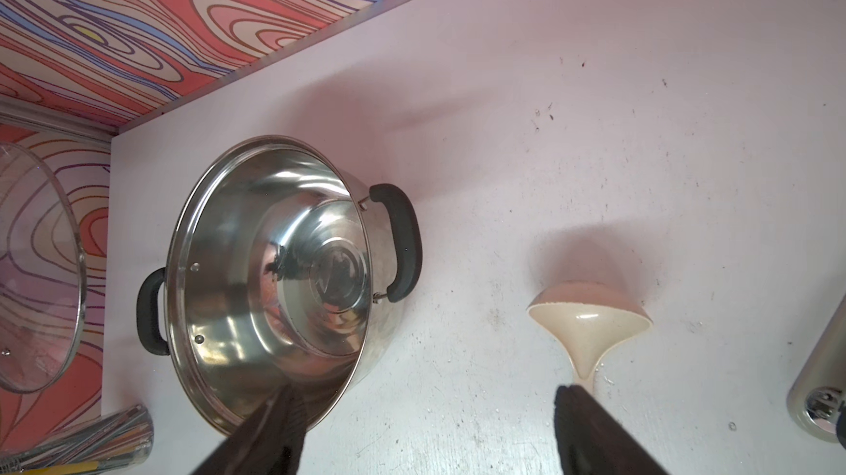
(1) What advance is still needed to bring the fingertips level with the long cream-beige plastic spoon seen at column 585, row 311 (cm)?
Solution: 14.6 cm
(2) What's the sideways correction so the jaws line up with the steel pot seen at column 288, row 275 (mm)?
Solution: 201 mm left
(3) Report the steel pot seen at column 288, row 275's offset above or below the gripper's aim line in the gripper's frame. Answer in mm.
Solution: 171 mm down
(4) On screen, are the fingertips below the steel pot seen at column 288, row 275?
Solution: yes
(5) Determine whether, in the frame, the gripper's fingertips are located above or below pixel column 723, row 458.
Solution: above
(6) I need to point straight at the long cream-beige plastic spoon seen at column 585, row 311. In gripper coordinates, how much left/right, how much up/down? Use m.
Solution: 0.122 m right; 0.095 m down
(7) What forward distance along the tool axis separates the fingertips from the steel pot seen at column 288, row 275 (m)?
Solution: 0.297 m
